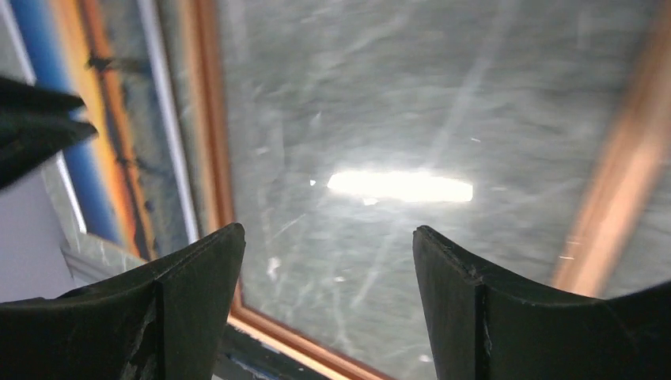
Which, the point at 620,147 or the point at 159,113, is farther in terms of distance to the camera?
the point at 159,113

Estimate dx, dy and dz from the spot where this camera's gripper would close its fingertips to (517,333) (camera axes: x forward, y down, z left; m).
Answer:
(-0.088, 0.007, -0.037)

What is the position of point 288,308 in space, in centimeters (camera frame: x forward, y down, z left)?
(38.8, 13.6, 6.0)

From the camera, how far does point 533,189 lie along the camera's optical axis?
0.219 metres

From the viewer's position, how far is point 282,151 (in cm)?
30.7

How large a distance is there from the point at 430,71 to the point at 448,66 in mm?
12

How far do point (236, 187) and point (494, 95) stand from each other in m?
0.254

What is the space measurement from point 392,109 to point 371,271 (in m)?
0.146

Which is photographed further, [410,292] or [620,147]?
[410,292]

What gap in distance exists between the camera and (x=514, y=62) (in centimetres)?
19.9

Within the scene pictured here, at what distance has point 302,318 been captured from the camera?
0.382 m

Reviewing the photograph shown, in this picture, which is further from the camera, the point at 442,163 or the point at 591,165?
the point at 442,163

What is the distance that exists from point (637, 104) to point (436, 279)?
0.161 m

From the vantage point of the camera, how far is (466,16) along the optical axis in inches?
7.95

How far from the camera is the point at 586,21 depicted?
177 millimetres

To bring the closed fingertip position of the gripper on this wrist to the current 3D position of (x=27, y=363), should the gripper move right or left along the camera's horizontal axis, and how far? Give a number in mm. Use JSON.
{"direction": "left", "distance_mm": 41}

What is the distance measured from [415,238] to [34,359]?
0.119 metres

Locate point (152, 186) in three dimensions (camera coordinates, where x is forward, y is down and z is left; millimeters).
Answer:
(425, -3, 236)

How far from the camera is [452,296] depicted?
9.6 centimetres

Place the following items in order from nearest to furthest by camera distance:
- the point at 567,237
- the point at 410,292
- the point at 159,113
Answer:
1. the point at 567,237
2. the point at 410,292
3. the point at 159,113

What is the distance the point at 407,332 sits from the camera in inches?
12.40

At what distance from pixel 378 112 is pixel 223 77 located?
152mm

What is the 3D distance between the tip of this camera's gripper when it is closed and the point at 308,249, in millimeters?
195

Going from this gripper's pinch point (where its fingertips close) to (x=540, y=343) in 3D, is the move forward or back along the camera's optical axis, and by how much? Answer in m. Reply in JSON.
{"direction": "back", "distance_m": 0.095}

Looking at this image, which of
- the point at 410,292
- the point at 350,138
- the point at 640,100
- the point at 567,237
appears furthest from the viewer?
the point at 410,292

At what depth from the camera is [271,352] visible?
0.438m

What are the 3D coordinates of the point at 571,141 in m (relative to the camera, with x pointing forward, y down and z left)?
(0.200, -0.028, -0.135)
